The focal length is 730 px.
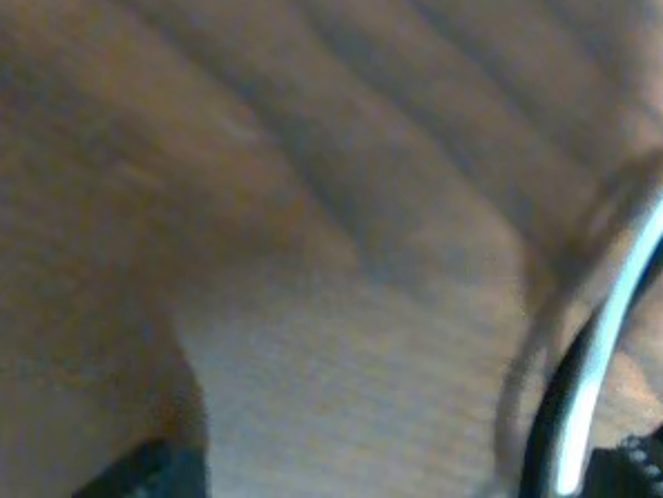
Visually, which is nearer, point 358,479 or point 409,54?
point 409,54

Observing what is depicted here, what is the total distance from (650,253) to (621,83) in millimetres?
31

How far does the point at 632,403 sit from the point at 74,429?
96 mm

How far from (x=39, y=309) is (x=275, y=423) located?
0.118 ft

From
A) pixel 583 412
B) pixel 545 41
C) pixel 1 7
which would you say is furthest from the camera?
pixel 583 412

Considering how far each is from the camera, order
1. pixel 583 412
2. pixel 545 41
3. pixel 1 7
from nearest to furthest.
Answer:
pixel 1 7, pixel 545 41, pixel 583 412

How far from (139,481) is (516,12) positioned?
0.248ft

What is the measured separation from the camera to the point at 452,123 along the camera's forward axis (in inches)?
3.90

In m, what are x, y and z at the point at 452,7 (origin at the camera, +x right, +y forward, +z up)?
(0.016, 0.093, 0.032)

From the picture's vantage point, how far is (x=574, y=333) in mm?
121

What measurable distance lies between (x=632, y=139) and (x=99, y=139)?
3.13 inches

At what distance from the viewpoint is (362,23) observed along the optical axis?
90mm

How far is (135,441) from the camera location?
98mm

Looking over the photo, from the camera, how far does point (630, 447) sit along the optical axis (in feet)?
0.286

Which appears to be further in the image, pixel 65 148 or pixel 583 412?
pixel 583 412

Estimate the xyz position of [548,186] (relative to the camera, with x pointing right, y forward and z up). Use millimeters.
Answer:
(33, 109, 10)

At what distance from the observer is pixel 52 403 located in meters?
0.092

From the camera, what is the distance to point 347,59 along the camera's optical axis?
3.57 inches

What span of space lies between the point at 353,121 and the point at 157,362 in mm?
40

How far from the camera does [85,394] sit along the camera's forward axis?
93mm

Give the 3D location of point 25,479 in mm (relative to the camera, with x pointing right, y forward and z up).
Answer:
(-38, 94, -28)

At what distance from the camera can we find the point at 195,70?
0.085 m

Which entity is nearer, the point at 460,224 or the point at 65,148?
the point at 65,148
